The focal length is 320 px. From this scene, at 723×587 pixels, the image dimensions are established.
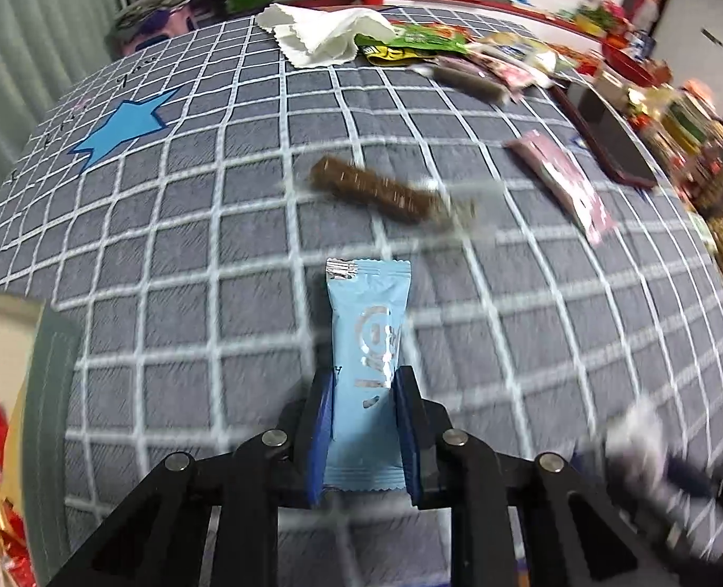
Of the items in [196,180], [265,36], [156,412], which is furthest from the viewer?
[265,36]

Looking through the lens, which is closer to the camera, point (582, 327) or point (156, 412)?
point (156, 412)

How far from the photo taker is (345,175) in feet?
0.527

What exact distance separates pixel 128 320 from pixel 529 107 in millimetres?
337

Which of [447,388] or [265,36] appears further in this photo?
[265,36]

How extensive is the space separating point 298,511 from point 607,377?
0.161 m

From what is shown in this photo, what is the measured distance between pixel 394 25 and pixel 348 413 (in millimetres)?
370

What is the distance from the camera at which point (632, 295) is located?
0.492ft

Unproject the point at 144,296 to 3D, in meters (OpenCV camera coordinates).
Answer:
(-0.112, 0.001, 0.140)

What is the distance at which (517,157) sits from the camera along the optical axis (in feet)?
0.627

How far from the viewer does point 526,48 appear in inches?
9.72

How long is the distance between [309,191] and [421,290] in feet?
0.266

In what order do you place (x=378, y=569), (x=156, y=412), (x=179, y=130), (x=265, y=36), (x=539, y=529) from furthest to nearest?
(x=265, y=36) > (x=179, y=130) > (x=156, y=412) > (x=378, y=569) > (x=539, y=529)

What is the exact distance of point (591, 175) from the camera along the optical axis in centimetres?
19.3

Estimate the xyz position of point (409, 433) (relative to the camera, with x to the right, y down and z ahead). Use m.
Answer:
(0.012, 0.036, 0.077)

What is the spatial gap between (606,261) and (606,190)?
2.99 inches

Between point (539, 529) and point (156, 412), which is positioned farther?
point (156, 412)

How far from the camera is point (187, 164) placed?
178mm

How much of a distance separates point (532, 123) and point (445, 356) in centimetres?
21.6

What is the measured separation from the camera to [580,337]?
0.453 feet

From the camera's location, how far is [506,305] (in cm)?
14.4

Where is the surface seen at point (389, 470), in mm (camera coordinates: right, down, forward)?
(10, 65, 105)

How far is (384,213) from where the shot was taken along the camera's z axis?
16.3cm
